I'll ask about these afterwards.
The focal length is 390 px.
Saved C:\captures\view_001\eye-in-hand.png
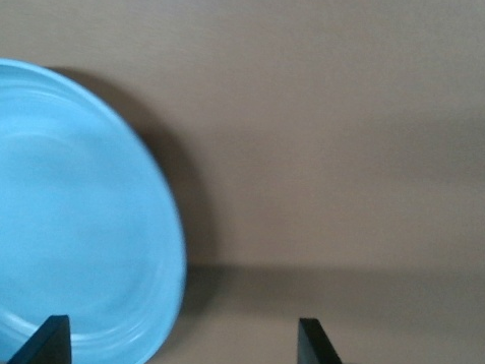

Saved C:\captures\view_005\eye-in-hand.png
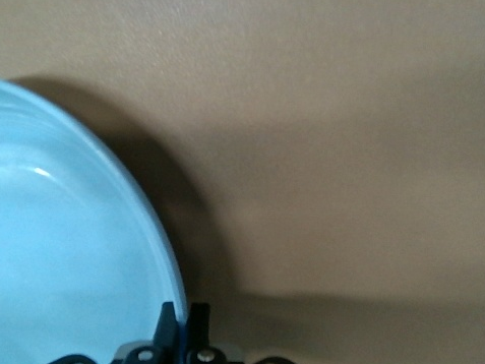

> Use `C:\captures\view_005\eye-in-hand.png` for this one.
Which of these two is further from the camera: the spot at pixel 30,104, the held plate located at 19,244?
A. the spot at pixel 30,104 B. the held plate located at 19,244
B
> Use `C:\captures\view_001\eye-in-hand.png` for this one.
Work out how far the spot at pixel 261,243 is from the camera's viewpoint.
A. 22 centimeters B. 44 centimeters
A
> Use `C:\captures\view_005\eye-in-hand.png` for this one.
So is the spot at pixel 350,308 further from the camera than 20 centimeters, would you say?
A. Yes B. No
B
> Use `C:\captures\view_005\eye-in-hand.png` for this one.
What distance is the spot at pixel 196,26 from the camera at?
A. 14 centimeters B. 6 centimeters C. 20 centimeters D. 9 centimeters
A
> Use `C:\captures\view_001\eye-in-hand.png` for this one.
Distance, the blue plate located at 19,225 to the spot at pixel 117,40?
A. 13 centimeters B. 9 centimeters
A
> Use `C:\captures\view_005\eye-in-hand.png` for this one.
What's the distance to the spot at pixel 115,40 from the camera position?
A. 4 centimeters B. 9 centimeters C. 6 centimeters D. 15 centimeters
D
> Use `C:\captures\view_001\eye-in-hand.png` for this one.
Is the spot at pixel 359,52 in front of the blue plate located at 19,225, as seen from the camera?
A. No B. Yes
B
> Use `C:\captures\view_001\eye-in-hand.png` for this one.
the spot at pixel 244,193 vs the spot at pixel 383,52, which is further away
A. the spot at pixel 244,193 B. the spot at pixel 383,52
A
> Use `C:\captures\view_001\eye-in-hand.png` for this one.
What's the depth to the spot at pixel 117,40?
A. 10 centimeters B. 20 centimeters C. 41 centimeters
B
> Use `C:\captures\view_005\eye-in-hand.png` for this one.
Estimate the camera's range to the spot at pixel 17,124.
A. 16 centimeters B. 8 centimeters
A
